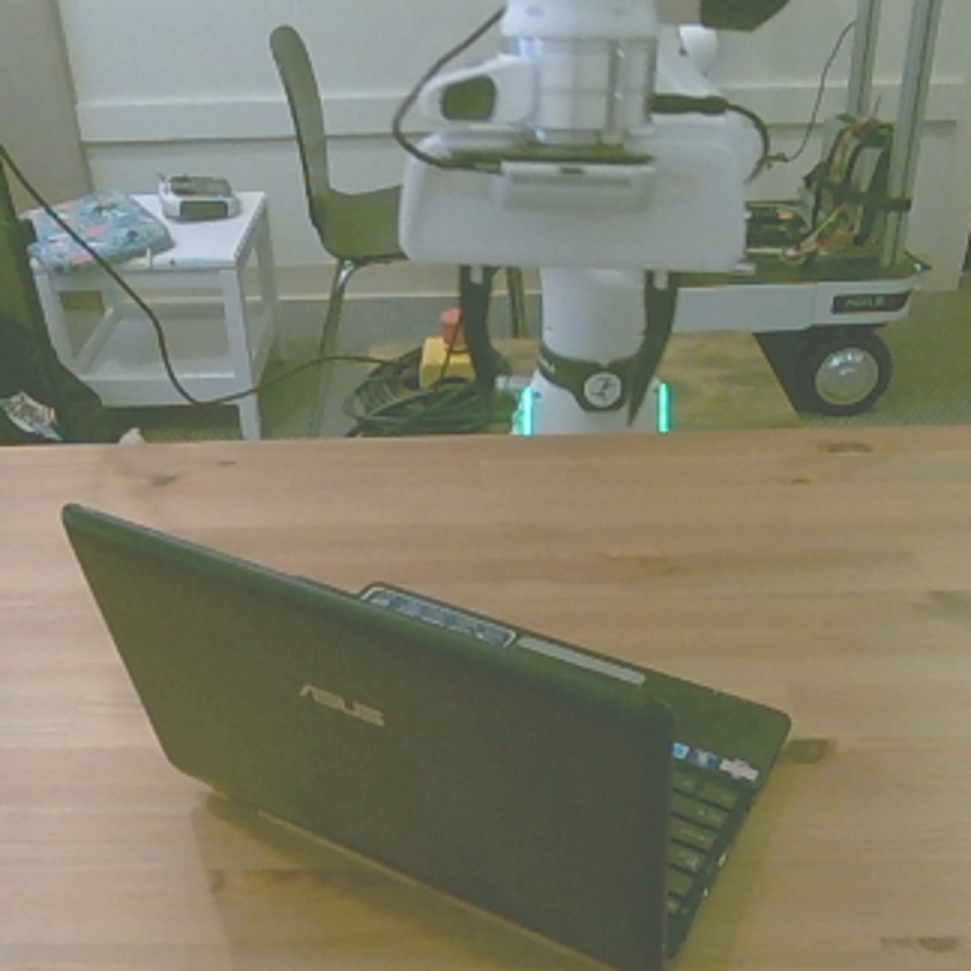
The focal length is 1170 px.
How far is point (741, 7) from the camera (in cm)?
67.2
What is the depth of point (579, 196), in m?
0.66
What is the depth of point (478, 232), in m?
0.68
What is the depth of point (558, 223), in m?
0.67
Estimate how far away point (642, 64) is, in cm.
61.2
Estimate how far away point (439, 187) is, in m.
0.66
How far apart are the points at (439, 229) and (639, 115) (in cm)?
12.8
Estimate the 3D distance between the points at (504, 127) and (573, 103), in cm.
4.0
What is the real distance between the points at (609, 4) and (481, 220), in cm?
13.3
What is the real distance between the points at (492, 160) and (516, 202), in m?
0.03
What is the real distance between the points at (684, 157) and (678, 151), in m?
0.005
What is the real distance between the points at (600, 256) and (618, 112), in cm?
8.4
